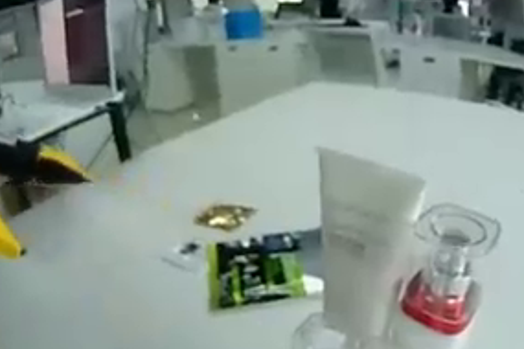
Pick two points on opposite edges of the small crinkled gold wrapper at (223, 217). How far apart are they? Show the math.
Physical size ≈ 7.3 cm
Endpoints: (195, 217), (249, 217)
Apparent size = 249 − 195 = 54 px
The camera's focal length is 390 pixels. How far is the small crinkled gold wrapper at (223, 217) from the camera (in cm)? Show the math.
Depth = focal length × physical size / apparent size = 390 × 7.3 / 54 = 52.7 cm
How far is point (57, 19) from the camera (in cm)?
71.8
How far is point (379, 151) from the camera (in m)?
0.681
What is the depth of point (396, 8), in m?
4.034
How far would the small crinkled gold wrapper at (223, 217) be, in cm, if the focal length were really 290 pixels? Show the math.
Depth = focal length × physical size / apparent size = 290 × 7.3 / 54 = 39.2 cm
